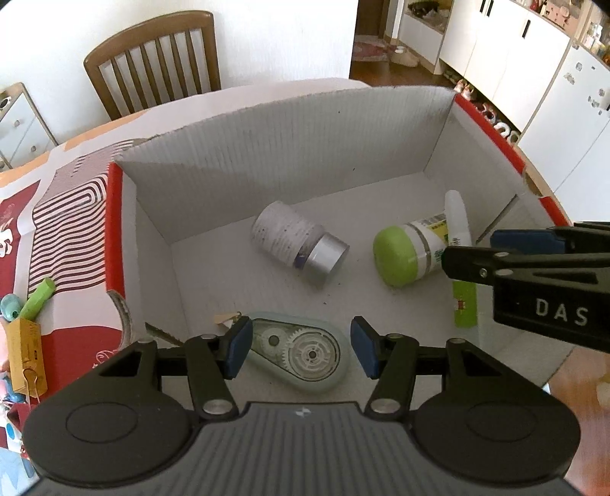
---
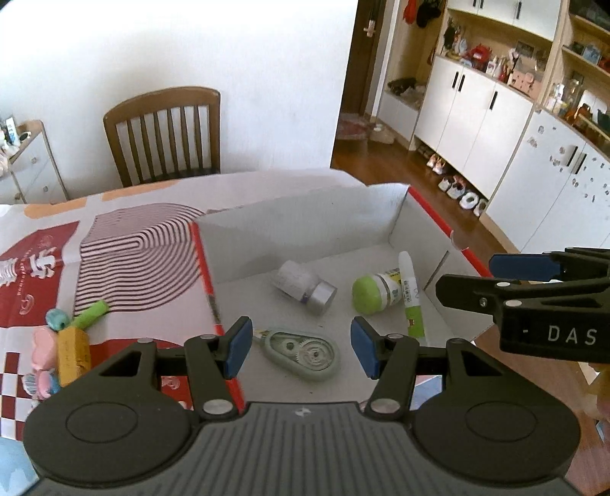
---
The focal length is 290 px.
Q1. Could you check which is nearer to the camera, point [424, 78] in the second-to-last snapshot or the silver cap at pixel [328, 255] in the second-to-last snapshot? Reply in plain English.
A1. Depth-wise, of point [424, 78] in the second-to-last snapshot and the silver cap at pixel [328, 255] in the second-to-last snapshot, the nearer is the silver cap at pixel [328, 255] in the second-to-last snapshot.

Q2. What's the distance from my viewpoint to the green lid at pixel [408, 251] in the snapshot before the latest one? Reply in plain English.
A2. The green lid at pixel [408, 251] in the snapshot before the latest one lies at roughly 19.5 cm from the camera.

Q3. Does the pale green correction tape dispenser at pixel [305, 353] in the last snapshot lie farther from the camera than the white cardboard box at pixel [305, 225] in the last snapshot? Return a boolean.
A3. false

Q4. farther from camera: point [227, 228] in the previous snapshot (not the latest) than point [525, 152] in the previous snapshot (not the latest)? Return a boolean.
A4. false

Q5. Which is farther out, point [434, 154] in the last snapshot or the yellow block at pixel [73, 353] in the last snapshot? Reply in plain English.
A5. Of point [434, 154] in the last snapshot and the yellow block at pixel [73, 353] in the last snapshot, the more distant from the viewpoint is point [434, 154] in the last snapshot.

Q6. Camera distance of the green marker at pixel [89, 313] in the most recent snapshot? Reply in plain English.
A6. The z-distance from the camera to the green marker at pixel [89, 313] in the most recent snapshot is 27.8 cm.

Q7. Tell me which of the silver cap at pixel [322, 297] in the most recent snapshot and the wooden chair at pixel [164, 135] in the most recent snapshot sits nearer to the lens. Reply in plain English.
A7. Of the wooden chair at pixel [164, 135] in the most recent snapshot and the silver cap at pixel [322, 297] in the most recent snapshot, the one nearer the lens is the silver cap.

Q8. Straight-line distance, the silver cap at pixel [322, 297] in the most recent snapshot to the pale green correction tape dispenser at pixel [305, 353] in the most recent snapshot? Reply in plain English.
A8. As the crow flies, the silver cap at pixel [322, 297] in the most recent snapshot to the pale green correction tape dispenser at pixel [305, 353] in the most recent snapshot is 6.4 cm.

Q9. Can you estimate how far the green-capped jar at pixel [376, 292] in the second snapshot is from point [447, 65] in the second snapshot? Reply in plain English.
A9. The green-capped jar at pixel [376, 292] in the second snapshot lies at a distance from point [447, 65] in the second snapshot of about 230.1 cm.

